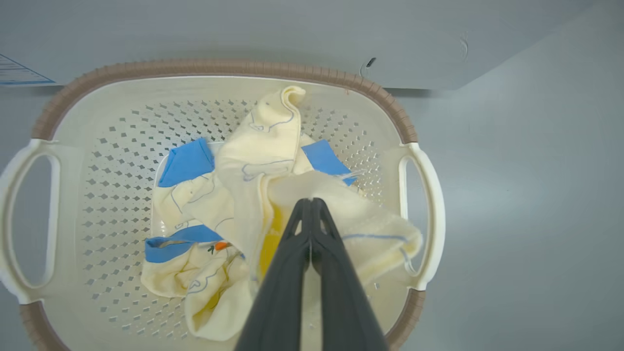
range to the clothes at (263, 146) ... 21.1 centimetres
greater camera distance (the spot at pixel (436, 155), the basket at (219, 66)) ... the spot at pixel (436, 155)
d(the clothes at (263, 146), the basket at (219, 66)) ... 7.4 centimetres
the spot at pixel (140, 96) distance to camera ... 19.7 centimetres
